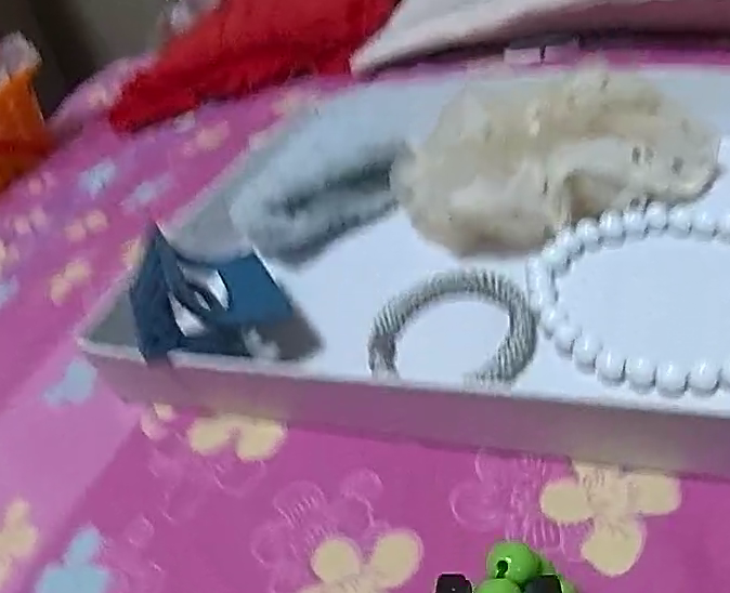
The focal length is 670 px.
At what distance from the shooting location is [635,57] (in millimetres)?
393

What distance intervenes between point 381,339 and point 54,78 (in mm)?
1511

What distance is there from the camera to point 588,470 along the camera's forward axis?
0.542ft

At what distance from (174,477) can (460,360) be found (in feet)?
0.348

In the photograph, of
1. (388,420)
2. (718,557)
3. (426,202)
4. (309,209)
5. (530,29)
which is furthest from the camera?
(530,29)

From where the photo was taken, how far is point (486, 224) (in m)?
0.236

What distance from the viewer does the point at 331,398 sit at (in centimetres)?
19.5

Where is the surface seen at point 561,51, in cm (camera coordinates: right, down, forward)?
(12.7, -17.4, 42.7)

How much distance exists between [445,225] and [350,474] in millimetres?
103

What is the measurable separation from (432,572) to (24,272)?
411mm

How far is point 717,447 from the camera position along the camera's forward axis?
0.453 feet

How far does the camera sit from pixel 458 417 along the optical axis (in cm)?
17.4

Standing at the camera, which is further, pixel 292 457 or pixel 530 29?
pixel 530 29

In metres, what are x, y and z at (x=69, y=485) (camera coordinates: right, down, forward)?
(-0.120, 0.068, 0.240)

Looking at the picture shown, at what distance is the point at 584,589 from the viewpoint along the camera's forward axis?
0.139 metres

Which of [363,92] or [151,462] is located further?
[363,92]

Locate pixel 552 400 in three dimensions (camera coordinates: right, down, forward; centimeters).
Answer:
(4.5, 2.4, 15.3)

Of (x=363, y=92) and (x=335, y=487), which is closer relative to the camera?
(x=335, y=487)

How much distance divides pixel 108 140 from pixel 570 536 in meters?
0.640

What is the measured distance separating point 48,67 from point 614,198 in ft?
5.037

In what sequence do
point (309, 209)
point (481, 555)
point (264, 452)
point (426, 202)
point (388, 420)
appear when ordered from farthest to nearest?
point (309, 209) > point (426, 202) > point (264, 452) > point (388, 420) > point (481, 555)

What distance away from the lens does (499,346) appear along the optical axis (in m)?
0.211

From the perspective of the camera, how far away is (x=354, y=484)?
0.190m
